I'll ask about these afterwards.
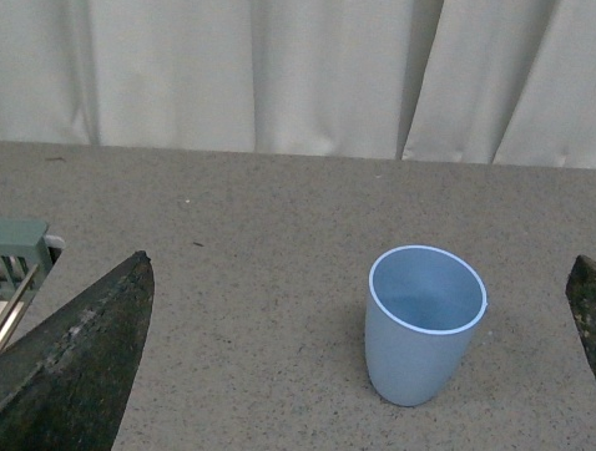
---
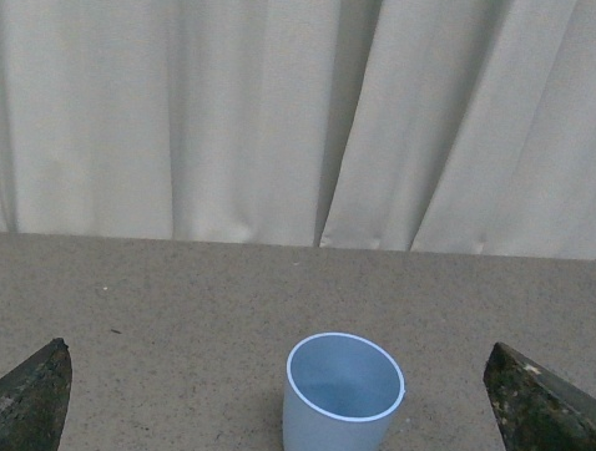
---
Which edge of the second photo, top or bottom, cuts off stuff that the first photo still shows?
bottom
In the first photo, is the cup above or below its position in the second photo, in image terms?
above
